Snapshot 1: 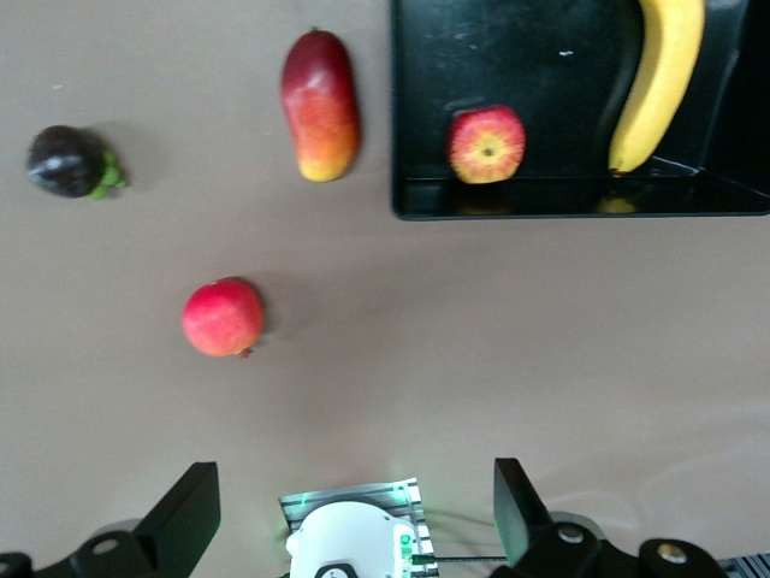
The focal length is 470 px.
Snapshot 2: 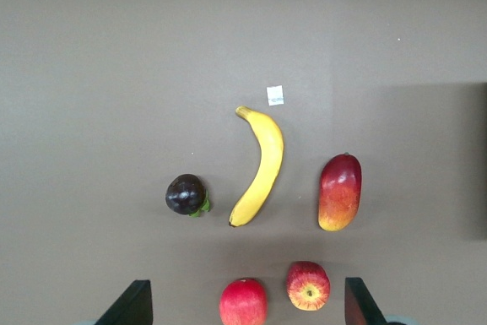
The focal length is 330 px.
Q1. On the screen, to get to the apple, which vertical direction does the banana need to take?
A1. Down

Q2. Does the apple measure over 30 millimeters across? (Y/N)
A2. Y

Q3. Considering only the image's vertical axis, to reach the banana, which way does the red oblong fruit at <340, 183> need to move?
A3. Up

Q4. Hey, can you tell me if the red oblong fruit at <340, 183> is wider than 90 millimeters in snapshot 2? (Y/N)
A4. N

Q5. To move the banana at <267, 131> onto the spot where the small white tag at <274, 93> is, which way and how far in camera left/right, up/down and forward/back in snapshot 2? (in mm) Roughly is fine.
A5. 12 millimeters right; 64 millimeters up; 28 millimeters forward

